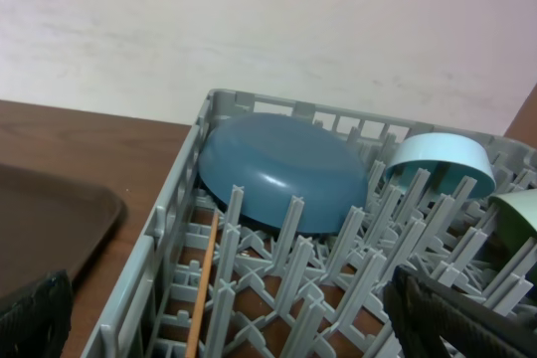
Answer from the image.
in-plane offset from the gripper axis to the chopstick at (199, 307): Left by 2 cm / down by 13 cm
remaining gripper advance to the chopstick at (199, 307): 12 cm
